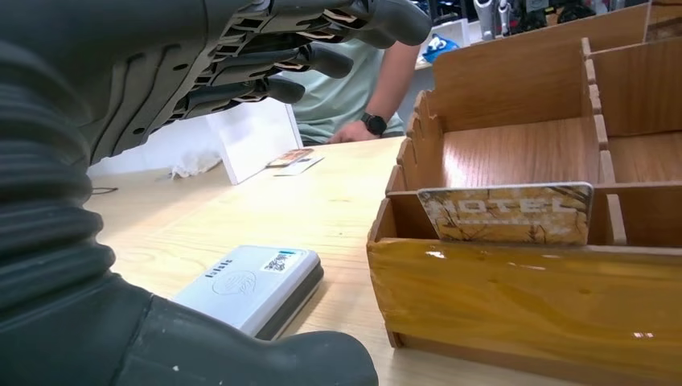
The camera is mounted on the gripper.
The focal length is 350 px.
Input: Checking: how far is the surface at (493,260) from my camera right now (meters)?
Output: Estimated at 0.135 meters.
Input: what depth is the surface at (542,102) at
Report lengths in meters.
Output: Around 0.234 meters.
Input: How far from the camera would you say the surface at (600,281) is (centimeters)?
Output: It's roughly 12.0 centimeters from the lens.
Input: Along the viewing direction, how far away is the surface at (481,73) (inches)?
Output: Its depth is about 9.5 inches.
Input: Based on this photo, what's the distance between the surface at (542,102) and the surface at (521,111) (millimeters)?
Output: It comes to 14 millimeters.
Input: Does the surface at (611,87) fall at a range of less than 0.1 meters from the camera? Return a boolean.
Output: False
